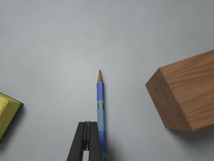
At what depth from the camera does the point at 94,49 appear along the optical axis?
0.661ft

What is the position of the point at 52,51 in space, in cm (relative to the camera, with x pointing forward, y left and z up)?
(20.6, 9.6, 5.1)

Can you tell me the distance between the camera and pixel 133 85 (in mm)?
178

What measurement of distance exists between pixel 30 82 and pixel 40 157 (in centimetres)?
11.1

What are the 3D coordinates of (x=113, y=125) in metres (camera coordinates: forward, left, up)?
(0.161, -0.009, -0.060)

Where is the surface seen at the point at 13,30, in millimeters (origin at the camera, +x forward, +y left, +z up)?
(228, 185, 100)

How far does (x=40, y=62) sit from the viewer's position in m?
0.200

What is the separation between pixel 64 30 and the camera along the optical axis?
0.219 m

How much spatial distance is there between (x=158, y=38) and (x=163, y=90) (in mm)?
110

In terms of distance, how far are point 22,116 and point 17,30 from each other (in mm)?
171

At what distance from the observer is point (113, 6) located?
230 mm

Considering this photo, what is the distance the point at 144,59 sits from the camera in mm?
190

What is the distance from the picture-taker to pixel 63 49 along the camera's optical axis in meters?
0.206

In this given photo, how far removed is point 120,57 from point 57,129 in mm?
142

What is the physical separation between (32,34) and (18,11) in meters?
0.078

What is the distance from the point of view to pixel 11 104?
0.510 ft

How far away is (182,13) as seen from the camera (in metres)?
0.214
